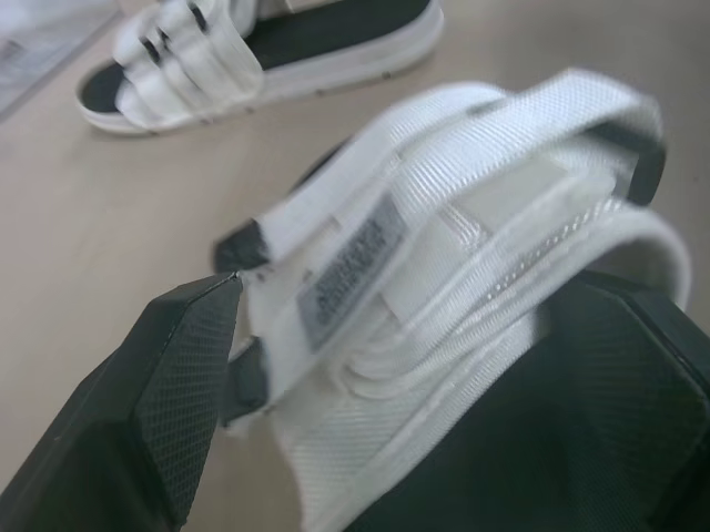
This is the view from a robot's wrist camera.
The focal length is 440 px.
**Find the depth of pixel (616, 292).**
76 mm

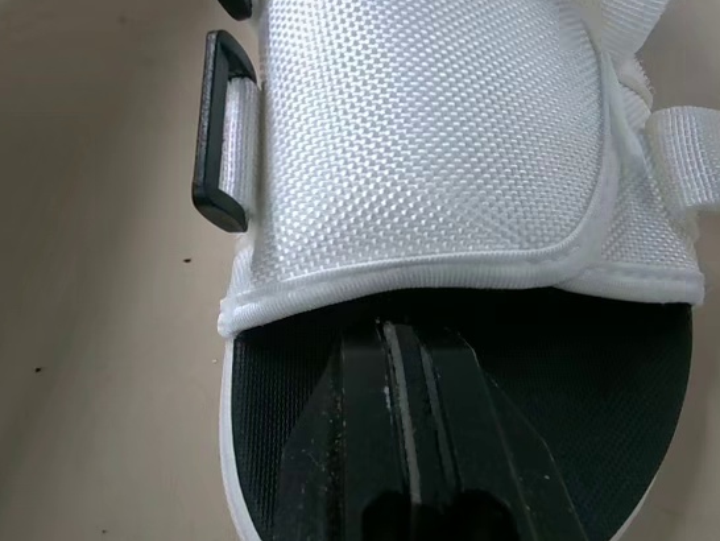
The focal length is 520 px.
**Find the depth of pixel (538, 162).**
92 mm

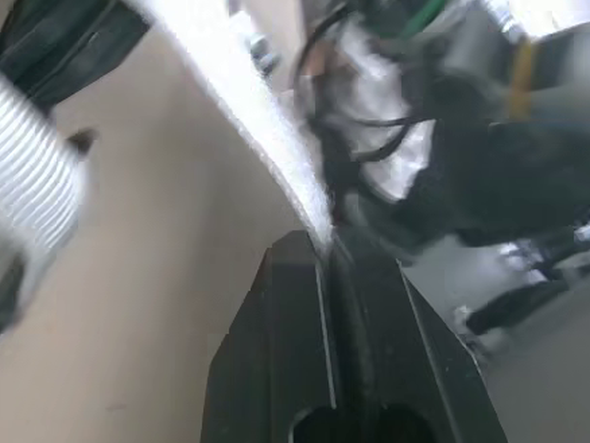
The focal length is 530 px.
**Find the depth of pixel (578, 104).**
299 mm

